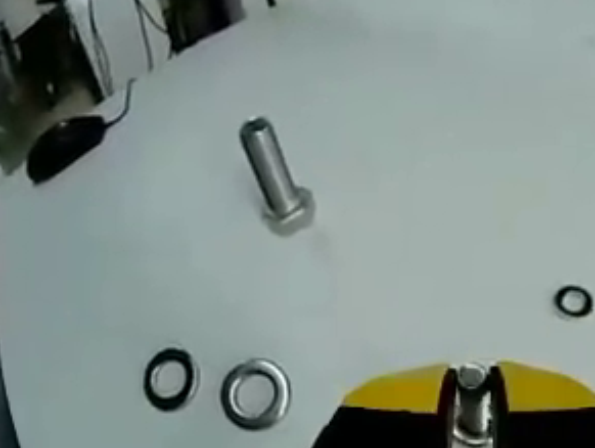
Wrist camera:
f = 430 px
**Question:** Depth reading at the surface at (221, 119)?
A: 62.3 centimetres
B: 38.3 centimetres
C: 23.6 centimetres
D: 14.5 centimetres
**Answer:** B

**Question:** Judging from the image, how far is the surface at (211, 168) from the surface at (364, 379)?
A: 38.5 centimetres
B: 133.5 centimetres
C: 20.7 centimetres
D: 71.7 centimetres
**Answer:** C

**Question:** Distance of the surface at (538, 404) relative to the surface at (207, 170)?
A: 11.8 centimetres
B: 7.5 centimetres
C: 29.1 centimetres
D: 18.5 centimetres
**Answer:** C

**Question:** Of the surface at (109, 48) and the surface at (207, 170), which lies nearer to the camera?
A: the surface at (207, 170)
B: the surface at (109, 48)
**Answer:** A

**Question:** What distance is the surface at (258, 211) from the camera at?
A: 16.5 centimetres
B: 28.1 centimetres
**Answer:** B

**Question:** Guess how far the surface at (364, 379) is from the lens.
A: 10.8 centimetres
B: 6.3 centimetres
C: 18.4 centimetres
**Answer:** C

